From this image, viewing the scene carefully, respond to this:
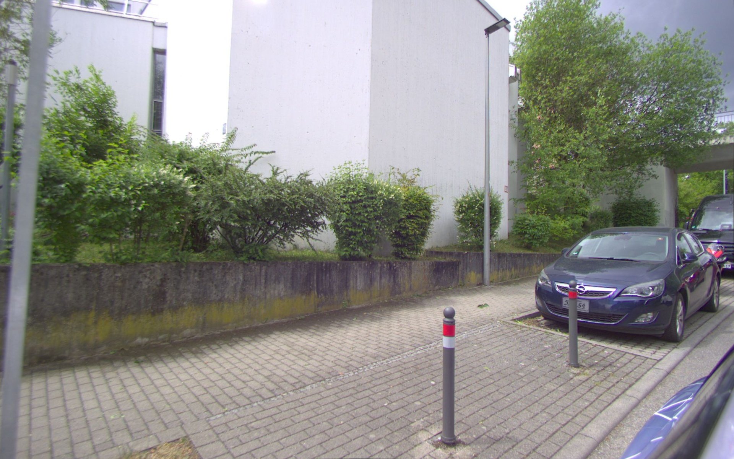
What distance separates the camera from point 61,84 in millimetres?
1184

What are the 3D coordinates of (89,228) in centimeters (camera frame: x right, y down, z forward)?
(-293, 3, 408)

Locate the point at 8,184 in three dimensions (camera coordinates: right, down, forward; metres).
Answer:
(-3.53, -0.39, 3.79)

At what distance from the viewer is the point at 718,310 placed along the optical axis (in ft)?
21.3

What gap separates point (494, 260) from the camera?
9431 millimetres

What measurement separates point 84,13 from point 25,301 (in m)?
3.98

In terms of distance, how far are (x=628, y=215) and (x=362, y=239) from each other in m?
17.9

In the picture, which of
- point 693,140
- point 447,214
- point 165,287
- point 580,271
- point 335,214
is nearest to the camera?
point 165,287

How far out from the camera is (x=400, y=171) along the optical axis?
9.17 meters

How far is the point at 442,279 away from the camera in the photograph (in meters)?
8.43

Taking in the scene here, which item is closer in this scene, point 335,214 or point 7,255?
point 7,255

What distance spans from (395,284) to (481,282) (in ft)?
8.76

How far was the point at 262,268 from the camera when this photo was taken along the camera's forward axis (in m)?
5.52

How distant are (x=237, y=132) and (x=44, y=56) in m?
6.99

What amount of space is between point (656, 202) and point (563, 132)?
6.99 metres

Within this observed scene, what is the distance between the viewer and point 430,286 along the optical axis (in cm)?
812

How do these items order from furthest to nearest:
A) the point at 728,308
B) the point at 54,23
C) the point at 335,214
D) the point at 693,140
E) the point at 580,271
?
the point at 693,140
the point at 728,308
the point at 335,214
the point at 580,271
the point at 54,23

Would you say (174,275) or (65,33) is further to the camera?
(174,275)

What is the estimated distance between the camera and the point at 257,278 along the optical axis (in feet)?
17.9

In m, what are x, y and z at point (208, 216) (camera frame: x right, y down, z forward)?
(-2.01, -0.11, 4.97)

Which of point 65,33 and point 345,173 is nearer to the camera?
point 65,33

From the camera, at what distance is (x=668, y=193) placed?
66.5 ft

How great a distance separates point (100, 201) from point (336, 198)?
3.04 meters
